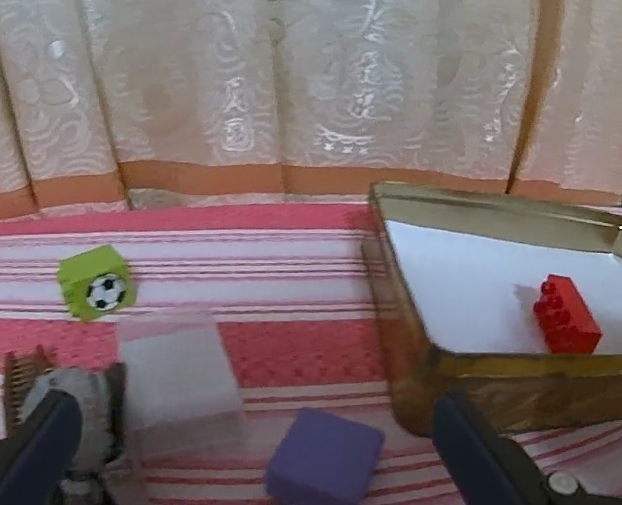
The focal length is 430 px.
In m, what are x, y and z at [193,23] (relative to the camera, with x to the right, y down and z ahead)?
(-0.090, -0.189, 0.299)

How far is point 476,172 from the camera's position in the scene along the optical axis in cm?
44.2

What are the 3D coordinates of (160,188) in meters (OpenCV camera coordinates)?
(-0.146, -0.064, 0.390)

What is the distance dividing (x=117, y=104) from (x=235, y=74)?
118 millimetres

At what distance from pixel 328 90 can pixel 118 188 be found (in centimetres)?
21.5

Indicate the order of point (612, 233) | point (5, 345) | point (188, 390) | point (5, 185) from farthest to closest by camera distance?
point (612, 233) > point (5, 185) > point (5, 345) > point (188, 390)

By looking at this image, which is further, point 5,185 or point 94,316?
point 5,185

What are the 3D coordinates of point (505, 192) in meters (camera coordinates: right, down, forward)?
(0.237, -0.074, 0.469)

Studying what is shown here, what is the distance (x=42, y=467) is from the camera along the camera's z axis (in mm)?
70

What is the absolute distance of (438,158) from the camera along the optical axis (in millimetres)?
431

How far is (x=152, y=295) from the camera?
0.26 meters

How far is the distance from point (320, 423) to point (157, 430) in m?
0.07

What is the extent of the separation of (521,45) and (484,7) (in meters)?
0.05

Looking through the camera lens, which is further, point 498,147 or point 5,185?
point 498,147

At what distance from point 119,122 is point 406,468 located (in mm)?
362

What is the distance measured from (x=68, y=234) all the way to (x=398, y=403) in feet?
0.98

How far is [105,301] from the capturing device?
0.24 meters

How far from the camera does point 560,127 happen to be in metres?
0.42

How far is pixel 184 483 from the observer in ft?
0.50

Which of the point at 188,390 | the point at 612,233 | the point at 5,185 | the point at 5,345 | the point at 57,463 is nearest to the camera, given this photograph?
the point at 57,463

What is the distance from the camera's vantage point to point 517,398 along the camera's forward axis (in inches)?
6.86

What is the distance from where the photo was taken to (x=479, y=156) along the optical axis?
1.421 ft

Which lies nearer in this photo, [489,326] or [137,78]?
[489,326]
